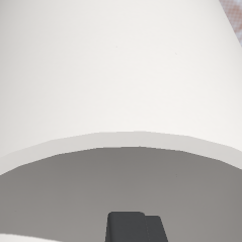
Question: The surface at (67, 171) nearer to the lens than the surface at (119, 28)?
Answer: No.

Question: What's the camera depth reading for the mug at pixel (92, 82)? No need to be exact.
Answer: The mug at pixel (92, 82) sits 9 cm from the camera.

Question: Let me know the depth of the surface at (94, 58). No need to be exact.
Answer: In this image, the depth of the surface at (94, 58) is roughly 10 cm.

